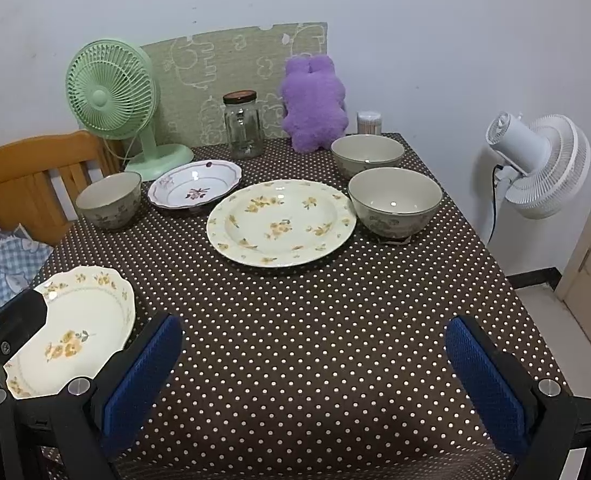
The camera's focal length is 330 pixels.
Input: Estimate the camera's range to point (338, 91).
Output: 65.9 cm
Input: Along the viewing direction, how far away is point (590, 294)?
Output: 91.7 cm
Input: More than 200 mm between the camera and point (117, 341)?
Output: Yes
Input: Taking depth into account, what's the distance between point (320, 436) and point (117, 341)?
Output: 23.6 cm
